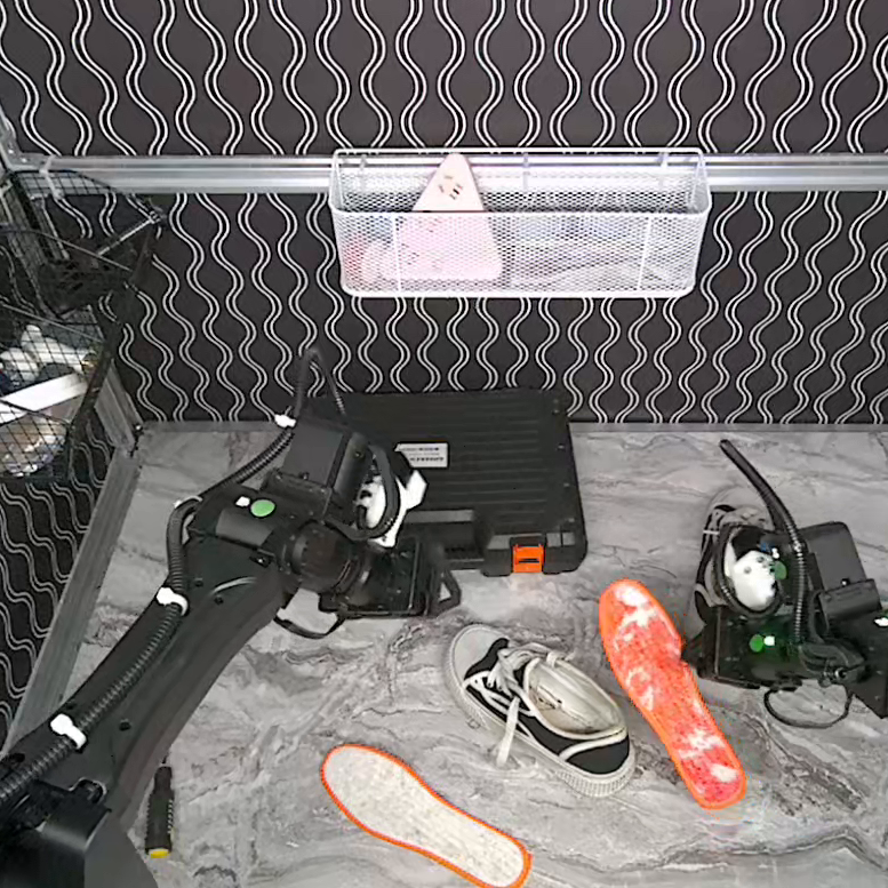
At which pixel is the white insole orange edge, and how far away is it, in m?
(381, 791), 0.891 m
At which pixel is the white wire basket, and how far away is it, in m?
(462, 222), 0.942 m
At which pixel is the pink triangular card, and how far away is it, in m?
(468, 248), 0.889 m
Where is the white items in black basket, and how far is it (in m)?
(38, 384), 0.763 m
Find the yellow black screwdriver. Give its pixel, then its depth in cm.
(160, 789), 88.4 cm
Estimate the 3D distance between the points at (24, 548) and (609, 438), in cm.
77.3
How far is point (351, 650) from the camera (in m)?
1.003
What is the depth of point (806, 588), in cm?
68.4
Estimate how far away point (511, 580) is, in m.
1.065
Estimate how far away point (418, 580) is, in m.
0.704
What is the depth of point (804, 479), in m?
1.173
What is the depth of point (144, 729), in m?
0.467
